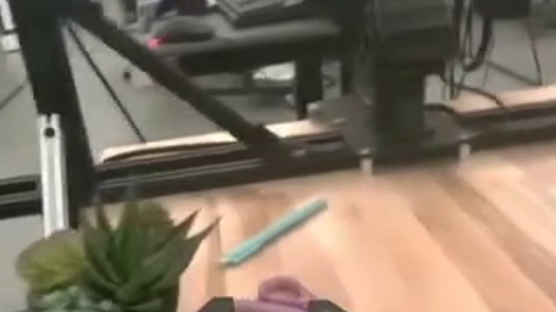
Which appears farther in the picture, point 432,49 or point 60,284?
point 432,49

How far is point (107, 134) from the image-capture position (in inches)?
28.98

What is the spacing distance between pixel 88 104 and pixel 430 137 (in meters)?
0.391

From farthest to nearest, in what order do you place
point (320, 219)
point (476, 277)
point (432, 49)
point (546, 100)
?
point (546, 100) → point (432, 49) → point (320, 219) → point (476, 277)

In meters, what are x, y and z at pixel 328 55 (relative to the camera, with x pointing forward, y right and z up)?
(1.099, 0.090, 0.184)

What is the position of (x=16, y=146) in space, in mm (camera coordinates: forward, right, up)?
(3233, -1539, 62)

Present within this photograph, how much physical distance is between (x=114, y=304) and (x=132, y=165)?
1.140ft

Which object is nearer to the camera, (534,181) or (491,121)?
(534,181)

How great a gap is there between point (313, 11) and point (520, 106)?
1.673ft

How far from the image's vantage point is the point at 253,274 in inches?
18.17

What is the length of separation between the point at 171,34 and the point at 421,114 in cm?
60.0

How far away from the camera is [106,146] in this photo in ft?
2.440

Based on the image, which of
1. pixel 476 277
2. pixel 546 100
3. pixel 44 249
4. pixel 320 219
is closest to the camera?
pixel 44 249

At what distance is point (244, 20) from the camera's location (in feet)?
3.722

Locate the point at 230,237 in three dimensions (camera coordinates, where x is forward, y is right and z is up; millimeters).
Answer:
(520, -44, -75)

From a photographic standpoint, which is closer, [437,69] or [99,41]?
[99,41]

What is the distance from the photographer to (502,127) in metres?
0.676

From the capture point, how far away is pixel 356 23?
1.084 meters

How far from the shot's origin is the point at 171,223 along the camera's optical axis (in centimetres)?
35.8

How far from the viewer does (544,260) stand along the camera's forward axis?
1.480ft

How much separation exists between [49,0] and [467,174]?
17.51 inches

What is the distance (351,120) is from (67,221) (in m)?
0.358

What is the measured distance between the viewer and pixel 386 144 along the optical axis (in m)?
0.633
